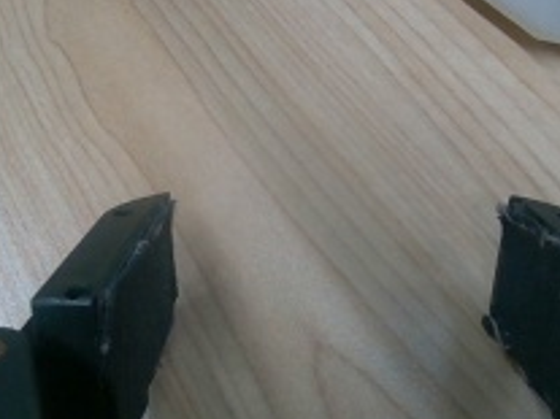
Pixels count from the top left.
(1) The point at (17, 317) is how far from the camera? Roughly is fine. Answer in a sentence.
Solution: Seen from the camera, the point at (17, 317) lies at a depth of 0.11 m.
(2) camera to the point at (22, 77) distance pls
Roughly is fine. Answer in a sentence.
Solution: The image puts the point at (22, 77) at a depth of 0.13 m.
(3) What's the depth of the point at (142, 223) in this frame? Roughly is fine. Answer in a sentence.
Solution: The distance from the camera to the point at (142, 223) is 0.08 m.
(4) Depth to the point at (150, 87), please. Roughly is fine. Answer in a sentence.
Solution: Seen from the camera, the point at (150, 87) lies at a depth of 0.13 m.
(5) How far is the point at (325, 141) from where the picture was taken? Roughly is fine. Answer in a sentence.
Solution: The point at (325, 141) appears at a camera distance of 0.13 m.
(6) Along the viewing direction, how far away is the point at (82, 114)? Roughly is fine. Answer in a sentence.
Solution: The camera depth at the point at (82, 114) is 0.13 m.
